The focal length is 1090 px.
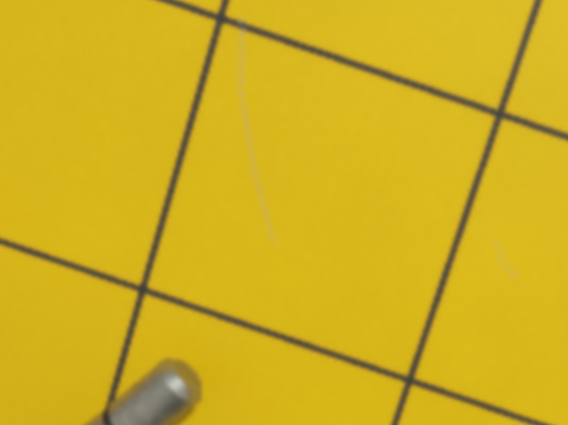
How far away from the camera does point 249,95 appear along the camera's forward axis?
4.93 inches

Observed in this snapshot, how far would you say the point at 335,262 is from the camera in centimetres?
12.6

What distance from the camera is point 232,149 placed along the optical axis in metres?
0.13

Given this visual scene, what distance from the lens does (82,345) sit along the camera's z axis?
0.14 metres
